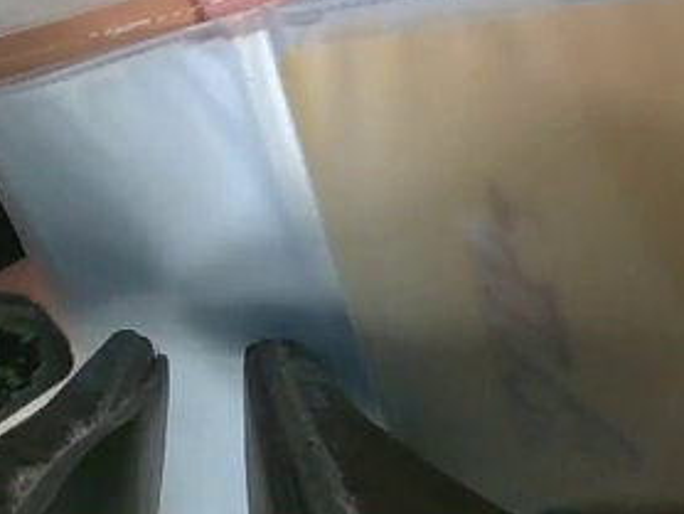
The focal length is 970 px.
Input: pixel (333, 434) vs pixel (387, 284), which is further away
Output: Pixel (387, 284).
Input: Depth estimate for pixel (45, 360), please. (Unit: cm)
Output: 13.4 cm.
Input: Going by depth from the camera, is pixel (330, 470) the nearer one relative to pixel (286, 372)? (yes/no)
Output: Yes.
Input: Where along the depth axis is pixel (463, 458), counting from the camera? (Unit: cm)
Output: 13.2 cm.
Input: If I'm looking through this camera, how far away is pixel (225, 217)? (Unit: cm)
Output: 13.6 cm.
